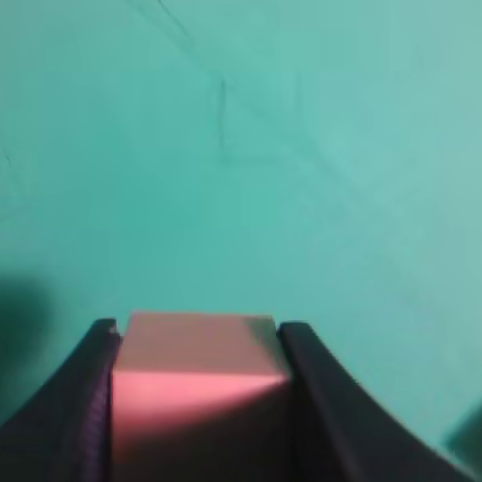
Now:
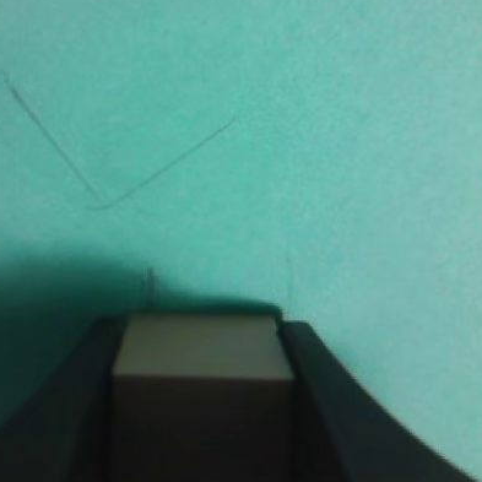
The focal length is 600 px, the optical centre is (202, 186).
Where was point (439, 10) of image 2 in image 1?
out of view
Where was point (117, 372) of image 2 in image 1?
on the gripper
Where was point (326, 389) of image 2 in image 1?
on the gripper
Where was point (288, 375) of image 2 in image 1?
on the gripper
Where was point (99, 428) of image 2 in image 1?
on the gripper
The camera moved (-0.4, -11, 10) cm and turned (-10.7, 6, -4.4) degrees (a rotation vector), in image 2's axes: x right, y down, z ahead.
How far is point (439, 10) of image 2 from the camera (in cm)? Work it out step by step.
Same point in image 1: out of view, so can't triangulate
Estimated depth ≈ 10.6 cm
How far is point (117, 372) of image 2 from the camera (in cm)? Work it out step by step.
Same point in image 1: it moves with the camera, so can't triangulate
Estimated depth ≈ 9.7 cm
